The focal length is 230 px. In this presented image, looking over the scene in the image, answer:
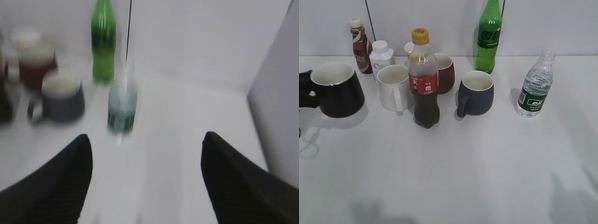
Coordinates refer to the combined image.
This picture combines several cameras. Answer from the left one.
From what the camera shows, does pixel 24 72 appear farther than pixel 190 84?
No

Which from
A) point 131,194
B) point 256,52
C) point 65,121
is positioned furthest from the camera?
point 256,52

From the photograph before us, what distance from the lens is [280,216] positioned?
0.058 metres

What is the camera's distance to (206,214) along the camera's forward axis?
0.396m

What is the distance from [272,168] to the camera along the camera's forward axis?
0.526 meters

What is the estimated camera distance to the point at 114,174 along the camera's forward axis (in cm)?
42.8

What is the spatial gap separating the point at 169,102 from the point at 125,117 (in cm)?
17.0

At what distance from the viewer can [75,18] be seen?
2.071ft

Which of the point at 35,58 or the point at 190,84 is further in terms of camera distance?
the point at 190,84

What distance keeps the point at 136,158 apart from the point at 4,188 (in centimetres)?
22.6

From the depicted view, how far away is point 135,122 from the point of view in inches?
20.70

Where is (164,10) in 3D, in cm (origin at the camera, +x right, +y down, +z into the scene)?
(3.8, -25.5, 57.1)

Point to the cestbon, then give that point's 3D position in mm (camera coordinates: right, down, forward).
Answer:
(122, 105), at (-50, -12, 427)

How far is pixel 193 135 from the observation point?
0.516 meters

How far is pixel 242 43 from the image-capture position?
59.0 centimetres

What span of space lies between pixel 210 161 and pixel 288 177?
0.450 metres

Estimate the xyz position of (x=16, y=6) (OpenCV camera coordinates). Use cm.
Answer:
(-36.8, -29.3, 63.5)

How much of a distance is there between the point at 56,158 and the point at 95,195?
0.332 metres
